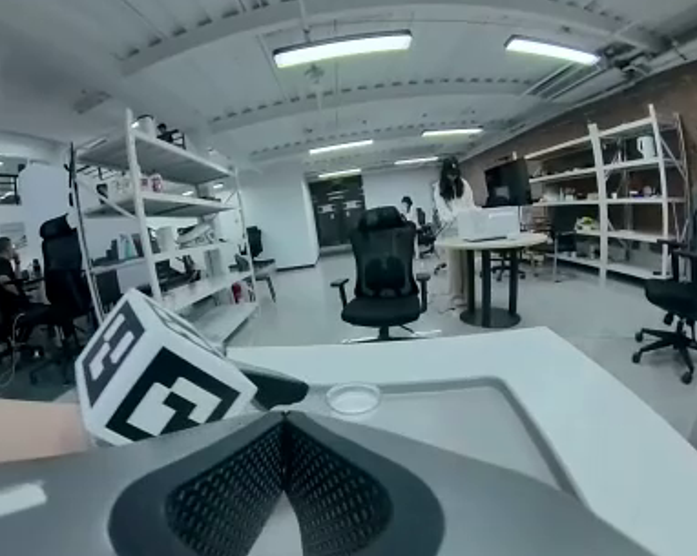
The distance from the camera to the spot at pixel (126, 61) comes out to 1.4 metres.
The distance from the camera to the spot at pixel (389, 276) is 1.9 metres.
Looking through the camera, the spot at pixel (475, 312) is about 2.4 metres away.
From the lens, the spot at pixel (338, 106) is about 3.2 metres away.
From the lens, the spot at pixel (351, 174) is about 4.7 metres away.
